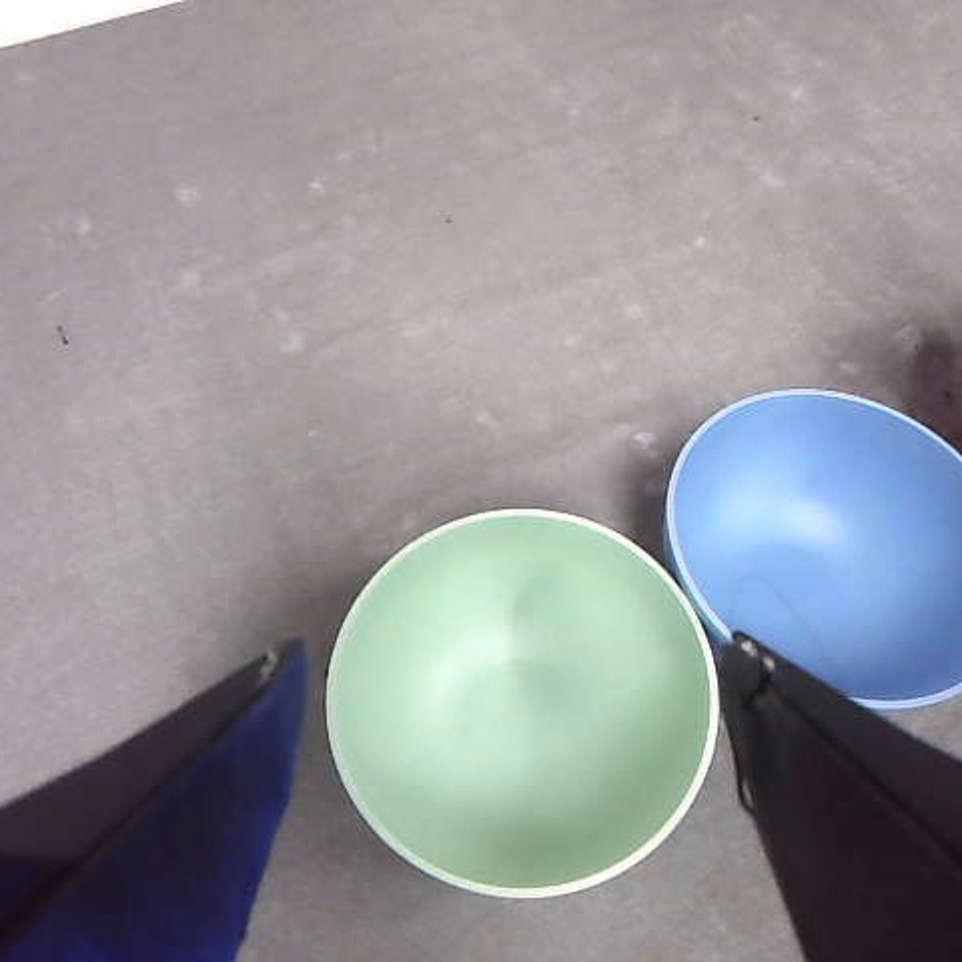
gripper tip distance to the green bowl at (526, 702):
30.3 cm.
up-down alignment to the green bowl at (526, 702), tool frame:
Down by 17.0 cm.
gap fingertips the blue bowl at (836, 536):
36.7 cm.
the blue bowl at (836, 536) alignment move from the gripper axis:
Right by 15.8 cm; down by 11.3 cm.
